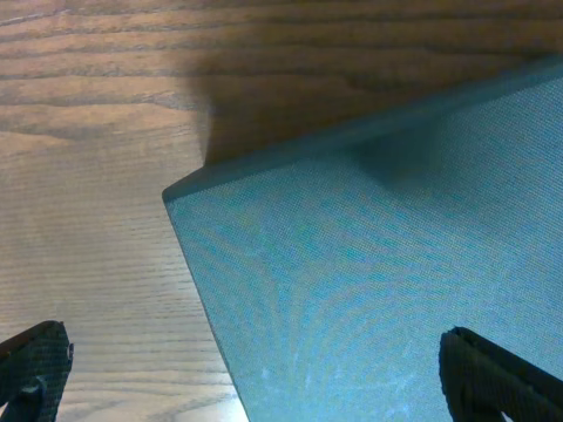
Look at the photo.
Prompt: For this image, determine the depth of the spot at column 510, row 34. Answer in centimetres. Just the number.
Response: 20.7

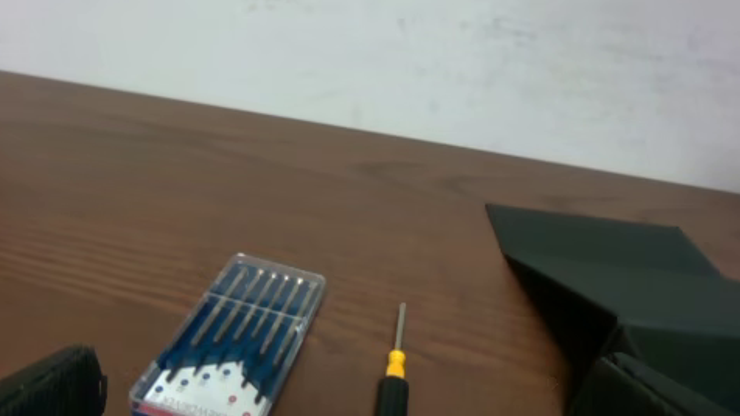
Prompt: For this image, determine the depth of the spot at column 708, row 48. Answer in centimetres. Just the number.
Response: 52.9

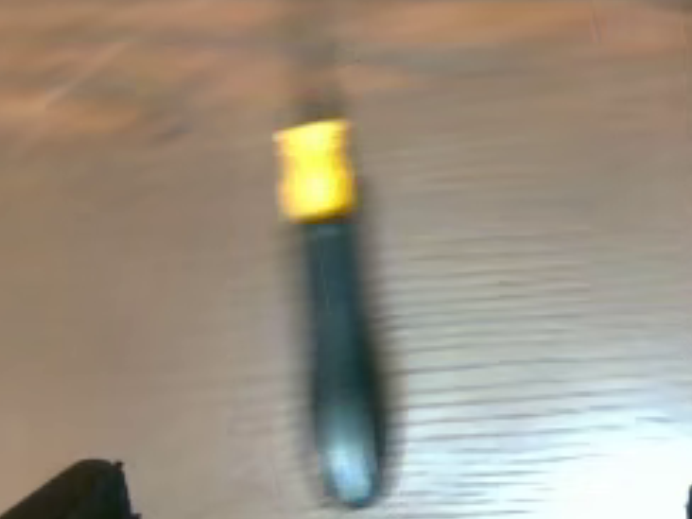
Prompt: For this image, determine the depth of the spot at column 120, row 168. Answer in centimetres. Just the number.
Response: 25.3

